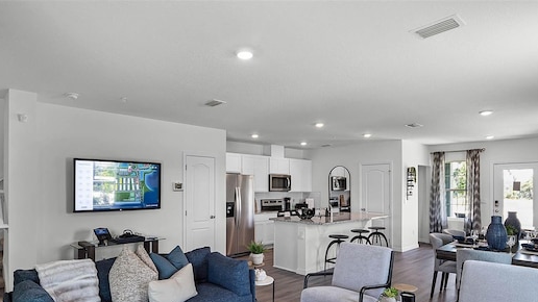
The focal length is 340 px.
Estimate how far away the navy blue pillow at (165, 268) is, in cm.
330.1
